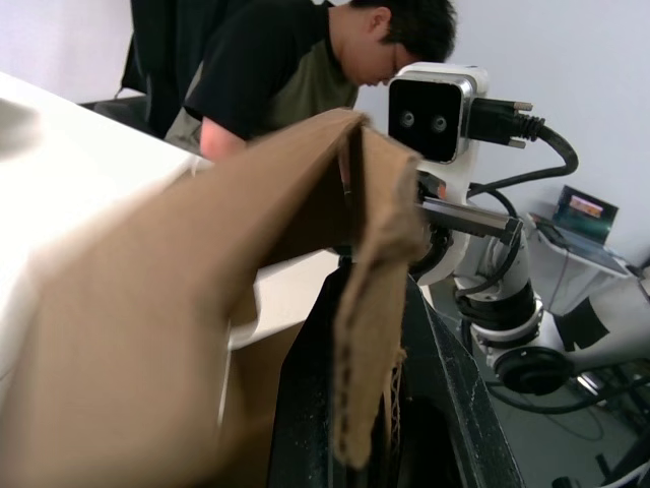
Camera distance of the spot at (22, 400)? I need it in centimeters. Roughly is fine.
7 centimeters
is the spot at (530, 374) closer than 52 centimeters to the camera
Yes
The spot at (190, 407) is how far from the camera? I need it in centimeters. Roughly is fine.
6 centimeters
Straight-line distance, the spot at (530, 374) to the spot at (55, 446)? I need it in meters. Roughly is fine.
0.38 meters
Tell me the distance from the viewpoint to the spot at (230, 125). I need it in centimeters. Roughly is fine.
85 centimeters
